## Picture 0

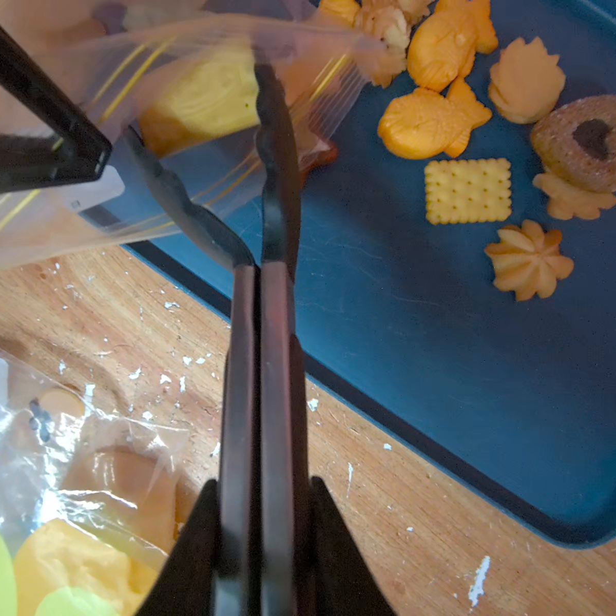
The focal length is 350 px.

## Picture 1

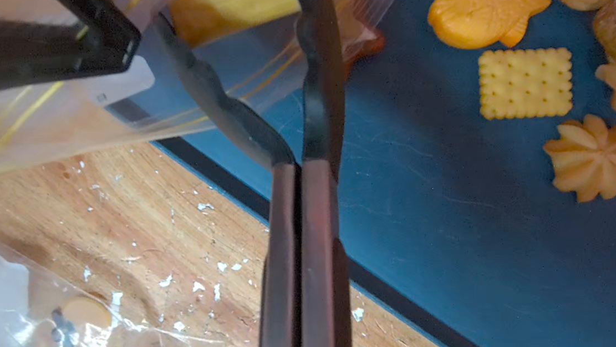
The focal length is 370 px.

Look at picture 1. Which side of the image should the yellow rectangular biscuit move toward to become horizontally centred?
left

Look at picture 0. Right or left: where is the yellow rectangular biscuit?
right

